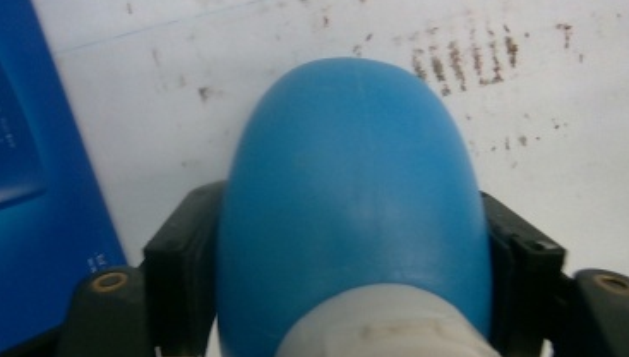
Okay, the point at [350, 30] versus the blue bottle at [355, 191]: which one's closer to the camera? blue bottle at [355, 191]
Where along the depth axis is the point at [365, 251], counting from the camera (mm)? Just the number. 69
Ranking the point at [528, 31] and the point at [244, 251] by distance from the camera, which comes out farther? point at [528, 31]
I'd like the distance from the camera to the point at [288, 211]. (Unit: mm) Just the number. 73
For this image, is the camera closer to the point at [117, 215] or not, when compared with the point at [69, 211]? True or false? False
